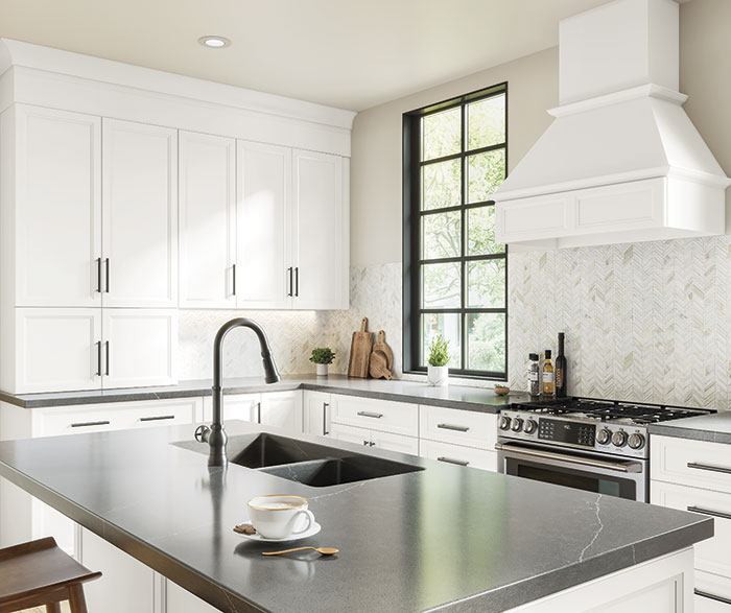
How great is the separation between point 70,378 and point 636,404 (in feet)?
9.89

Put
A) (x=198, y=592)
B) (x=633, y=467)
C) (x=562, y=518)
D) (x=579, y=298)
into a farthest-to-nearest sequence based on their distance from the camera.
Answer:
(x=579, y=298), (x=633, y=467), (x=562, y=518), (x=198, y=592)

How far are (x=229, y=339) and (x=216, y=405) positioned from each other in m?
3.07

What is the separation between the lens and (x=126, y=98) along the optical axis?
447 centimetres

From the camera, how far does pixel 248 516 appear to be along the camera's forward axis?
166cm

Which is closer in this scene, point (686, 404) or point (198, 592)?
point (198, 592)

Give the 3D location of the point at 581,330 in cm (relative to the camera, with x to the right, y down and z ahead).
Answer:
(114, 13, 401)

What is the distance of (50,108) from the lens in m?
4.20

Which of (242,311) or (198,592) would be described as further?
(242,311)

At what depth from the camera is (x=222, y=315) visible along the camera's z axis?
5.25 m

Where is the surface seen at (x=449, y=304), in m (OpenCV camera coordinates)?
(0.55, -0.01, 4.93)

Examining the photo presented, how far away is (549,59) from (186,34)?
1.97 m

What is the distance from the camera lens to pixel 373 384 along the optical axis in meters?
4.77

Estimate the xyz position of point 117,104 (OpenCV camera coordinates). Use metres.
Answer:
(-1.45, -1.18, 4.43)

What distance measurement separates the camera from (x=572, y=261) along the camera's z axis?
4043mm

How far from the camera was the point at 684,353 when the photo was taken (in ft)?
11.7

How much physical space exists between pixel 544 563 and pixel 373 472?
1.07m

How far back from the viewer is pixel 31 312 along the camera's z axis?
4.12 meters

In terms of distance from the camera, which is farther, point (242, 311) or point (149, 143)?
point (242, 311)

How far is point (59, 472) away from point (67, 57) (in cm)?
292

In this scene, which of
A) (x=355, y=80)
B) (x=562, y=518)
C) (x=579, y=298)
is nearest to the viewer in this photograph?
(x=562, y=518)

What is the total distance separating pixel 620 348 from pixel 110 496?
109 inches

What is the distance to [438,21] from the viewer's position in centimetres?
381
